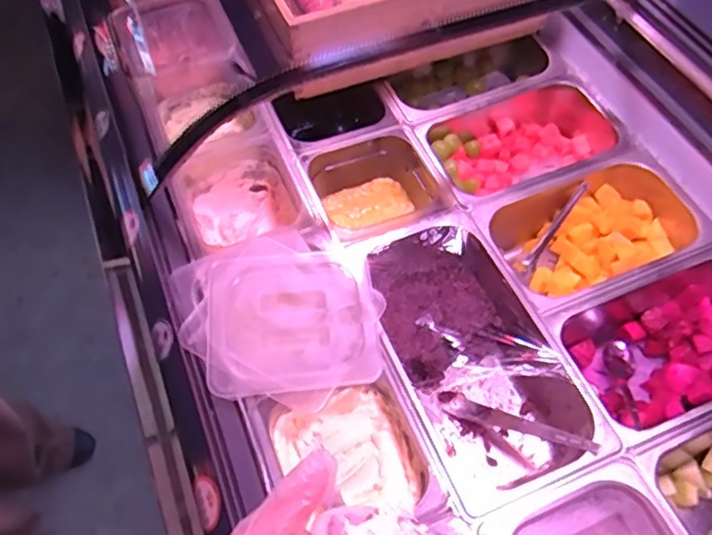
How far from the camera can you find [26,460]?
1346 millimetres

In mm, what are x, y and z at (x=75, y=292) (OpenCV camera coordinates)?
(-786, 69, 1705)

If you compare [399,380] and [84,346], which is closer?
[399,380]

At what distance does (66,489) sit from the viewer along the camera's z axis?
1432mm

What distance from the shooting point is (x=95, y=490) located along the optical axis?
146.4cm

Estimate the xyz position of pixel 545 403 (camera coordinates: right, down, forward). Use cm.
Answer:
(22.0, 15.7, 70.8)

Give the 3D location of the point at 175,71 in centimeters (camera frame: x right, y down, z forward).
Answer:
(-27.6, -29.9, 93.1)

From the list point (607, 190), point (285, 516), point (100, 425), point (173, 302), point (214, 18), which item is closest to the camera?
point (285, 516)

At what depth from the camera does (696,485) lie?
661mm

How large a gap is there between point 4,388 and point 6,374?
0.117 ft

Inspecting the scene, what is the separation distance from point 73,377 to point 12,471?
34.1 centimetres

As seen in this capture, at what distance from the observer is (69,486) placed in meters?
1.435

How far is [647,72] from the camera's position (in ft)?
2.738

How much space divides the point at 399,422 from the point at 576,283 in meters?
0.290

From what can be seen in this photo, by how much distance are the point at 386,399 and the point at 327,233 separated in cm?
22.1

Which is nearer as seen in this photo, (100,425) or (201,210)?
(201,210)

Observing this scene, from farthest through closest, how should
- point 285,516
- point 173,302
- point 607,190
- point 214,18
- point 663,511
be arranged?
point 214,18
point 607,190
point 173,302
point 663,511
point 285,516

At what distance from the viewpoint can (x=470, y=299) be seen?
29.50 inches

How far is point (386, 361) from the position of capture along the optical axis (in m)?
0.634

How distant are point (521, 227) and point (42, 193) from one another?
5.559 feet

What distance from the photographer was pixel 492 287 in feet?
2.339

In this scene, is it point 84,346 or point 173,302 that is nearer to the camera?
point 173,302

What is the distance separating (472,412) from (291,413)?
0.213 metres
